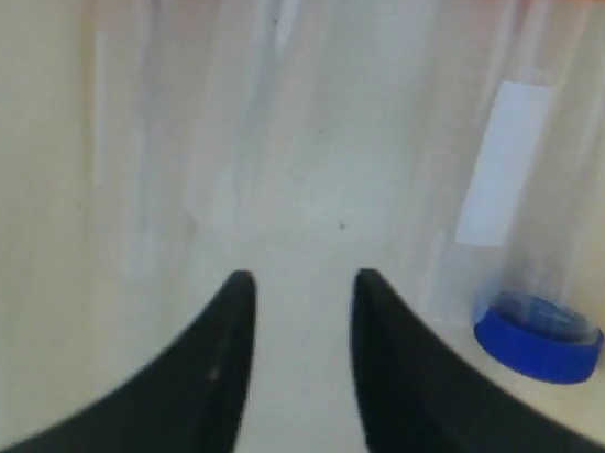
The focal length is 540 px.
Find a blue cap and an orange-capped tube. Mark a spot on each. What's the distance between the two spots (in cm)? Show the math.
Blue cap: pixel (538, 341), depth: about 15.6 cm
Orange-capped tube: pixel (503, 161), depth: about 15.6 cm
Gap in the image plane: about 5.2 cm
Depth gap = 15.6 - 15.6 = 0.0 cm
Straight-line distance = sqrt(gap in the image plane^2 + depth gap^2) = sqrt(5.2^2 + 0.0^2) = 5.2 cm
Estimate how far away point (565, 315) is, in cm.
16.8
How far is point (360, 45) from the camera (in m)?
0.149
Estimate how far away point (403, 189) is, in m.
0.162
